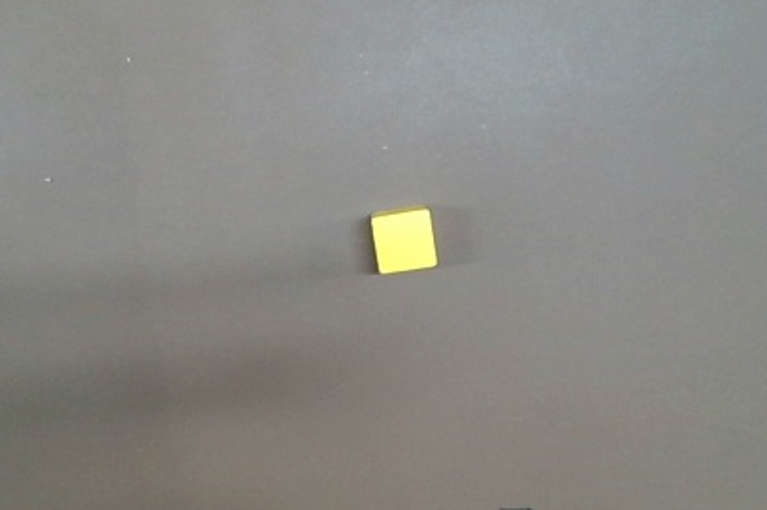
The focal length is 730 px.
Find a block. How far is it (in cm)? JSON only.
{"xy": [406, 247], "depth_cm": 63.4}
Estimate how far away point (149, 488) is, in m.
0.722
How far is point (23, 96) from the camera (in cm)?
66.9
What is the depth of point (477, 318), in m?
0.677
